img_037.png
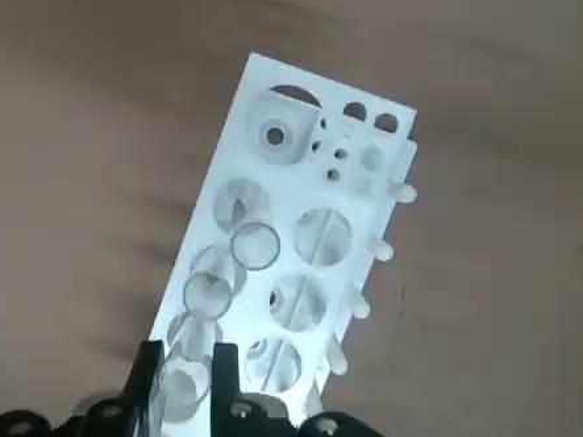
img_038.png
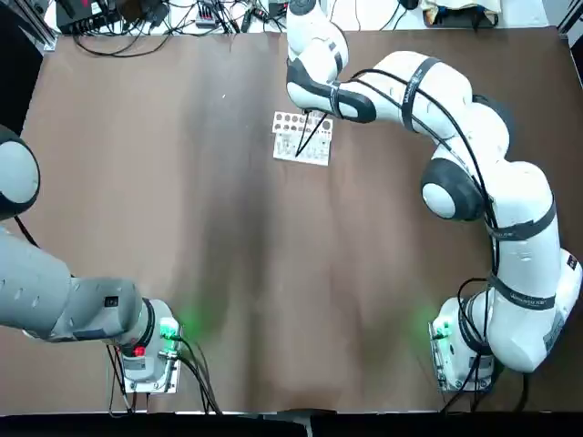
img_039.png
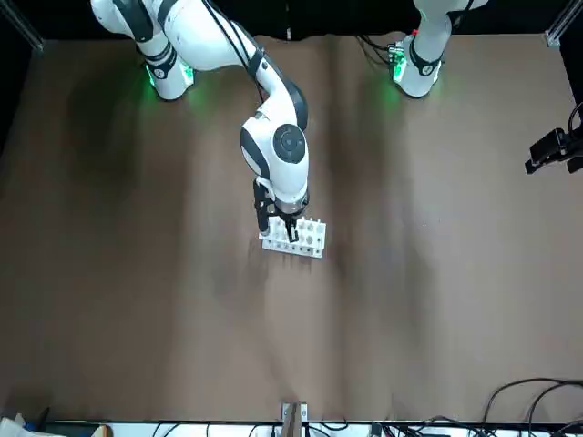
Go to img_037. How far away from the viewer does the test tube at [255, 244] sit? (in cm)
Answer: 18.4cm.
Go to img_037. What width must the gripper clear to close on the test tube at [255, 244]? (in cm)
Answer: 1.7cm.
